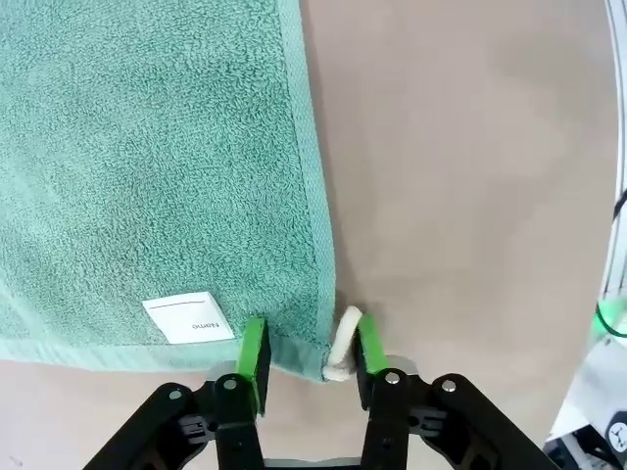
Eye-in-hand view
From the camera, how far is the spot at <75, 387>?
Roughly 0.170 metres.
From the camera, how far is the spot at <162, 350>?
Roughly 0.159 metres.
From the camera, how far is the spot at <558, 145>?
Roughly 0.128 metres.
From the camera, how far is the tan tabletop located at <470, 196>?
Roughly 0.136 metres.
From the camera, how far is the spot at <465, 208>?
Roughly 0.137 metres.
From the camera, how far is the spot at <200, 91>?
Roughly 0.120 metres.
